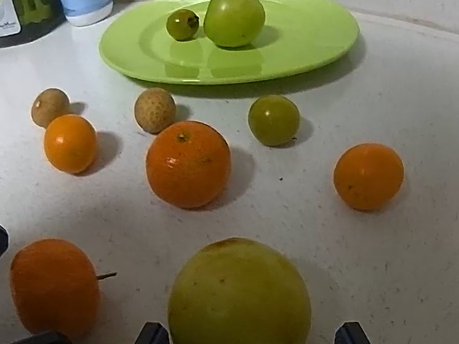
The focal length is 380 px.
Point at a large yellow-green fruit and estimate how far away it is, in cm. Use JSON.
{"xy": [237, 306], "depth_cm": 10.6}
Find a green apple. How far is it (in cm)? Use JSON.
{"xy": [234, 17], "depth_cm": 25.3}
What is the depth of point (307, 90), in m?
0.25
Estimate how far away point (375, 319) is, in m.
0.15
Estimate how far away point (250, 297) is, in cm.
10.7
